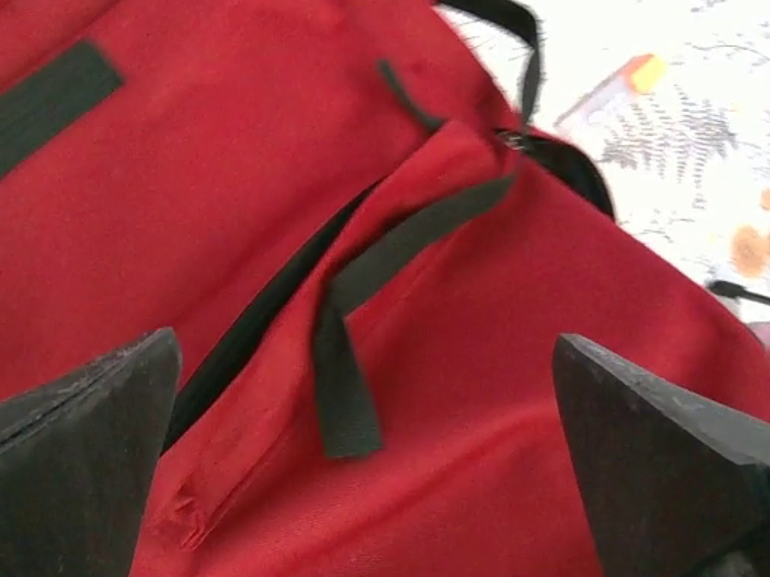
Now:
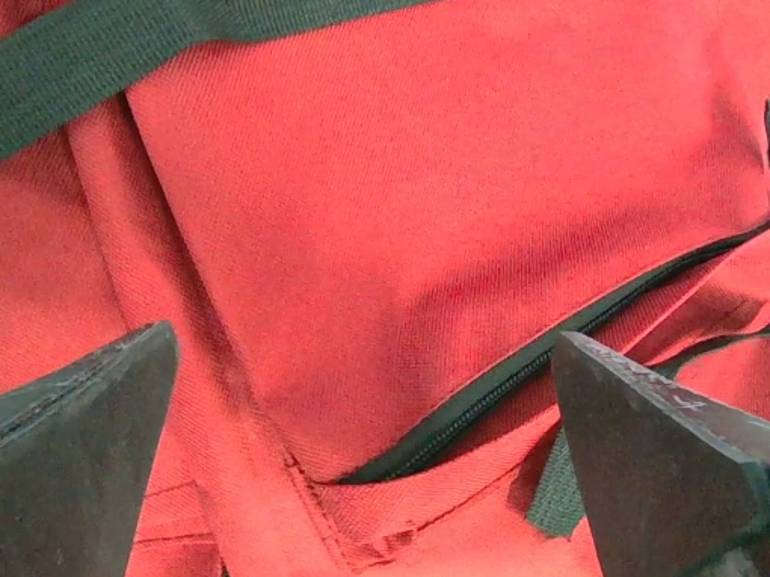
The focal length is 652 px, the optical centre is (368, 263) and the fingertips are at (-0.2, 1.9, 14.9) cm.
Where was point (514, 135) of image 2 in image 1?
[185, 183]
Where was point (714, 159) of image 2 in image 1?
[363, 121]
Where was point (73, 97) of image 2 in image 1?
out of view
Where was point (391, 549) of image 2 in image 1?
[202, 519]
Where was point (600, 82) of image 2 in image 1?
[245, 111]
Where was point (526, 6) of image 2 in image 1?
[158, 84]
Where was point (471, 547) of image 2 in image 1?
[281, 495]
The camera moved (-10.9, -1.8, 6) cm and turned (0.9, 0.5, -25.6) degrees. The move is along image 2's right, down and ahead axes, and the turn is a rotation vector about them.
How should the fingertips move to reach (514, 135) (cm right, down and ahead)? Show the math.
In image 1: (185, 183)
Lens distortion: small
Without the rotation = (185, 183) rotated by (-0.9, -0.5, 25.6) degrees = (230, 121)
Parallax in x = 230 − 514 = -284 px
Pixels from centre = 230 − 368 = -138 px
Depth = (focal length × move right − pixels from centre × move ahead) ÷ parallax = (652 × (-10.9) − (-138) × 6) ÷ (-284) = (-7106.8 − (-828)) ÷ (-284) = -6278.8 ÷ (-284) = 22.1 cm
Right of the camera = (x − centre x) × depth ÷ focal length = (514 − 368) × 22.1 ÷ 652 = 4.9 cm
Down from the camera = (y − centre y) × depth ÷ focal length = (135 − 263) × 22.1 ÷ 652 = -4.3 cm
From the fingertips = (right, down, depth) − fingertips = (4.9, -4.3, 22.1) − (-0.2, 1.9, 14.9) = (5.1, -6.2, 7.2) cm
Would the fingertips close on that exact spot? no
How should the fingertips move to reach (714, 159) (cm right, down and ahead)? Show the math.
In image 1: (363, 121)
Lens distortion: small
Without the rotation = (363, 121) rotated by (-0.9, -0.5, 25.6) degrees = (417, 142)
Parallax in x = 417 − 714 = -297 px
Pixels from centre = 417 − 368 = 49 px
Depth = (focal length × move right − pixels from centre × move ahead) ÷ parallax = (652 × (-10.9) − 49 × 6) ÷ (-297) = (-7106.8 − 294) ÷ (-297) = -7400.8 ÷ (-297) = 24.9 cm
Right of the camera ≈ 13.4 cm
Down from the camera ≈ -4.0 cm
From the fingertips = (right, down, depth) − fingertips = (13.4, -4.0, 24.9) − (-0.2, 1.9, 14.9) = (13.6, -5.9, 10.0) cm
Would the fingertips close on that exact spot? no
